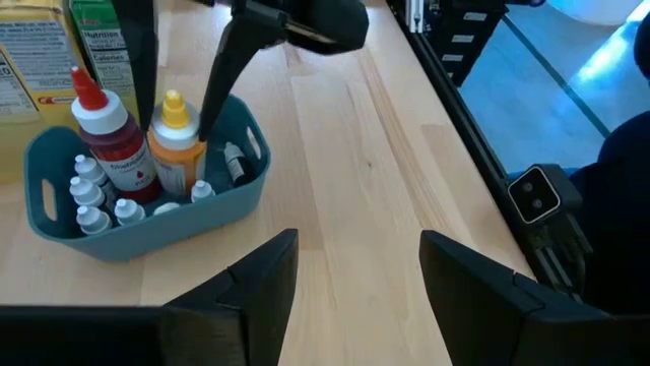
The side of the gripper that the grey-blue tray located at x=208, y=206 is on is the left.
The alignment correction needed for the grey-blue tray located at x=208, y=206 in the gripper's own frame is 9.4cm to the left and 3.7cm down.
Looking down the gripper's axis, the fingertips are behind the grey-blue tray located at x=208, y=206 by 11.5cm.
